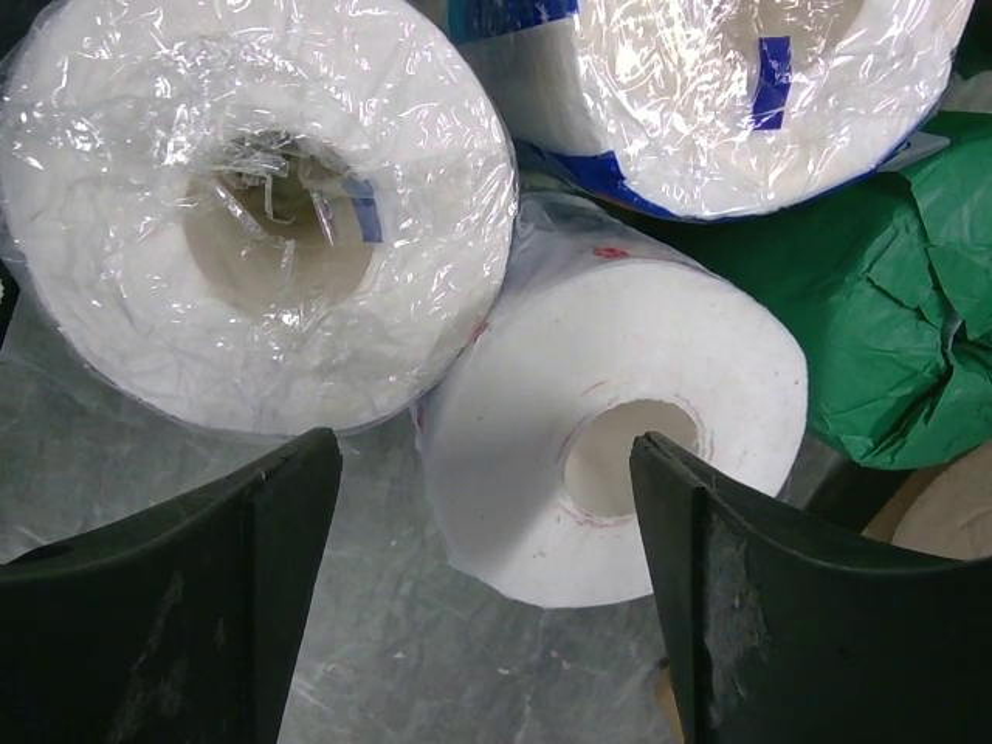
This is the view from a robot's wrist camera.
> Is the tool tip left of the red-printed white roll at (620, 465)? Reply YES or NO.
YES
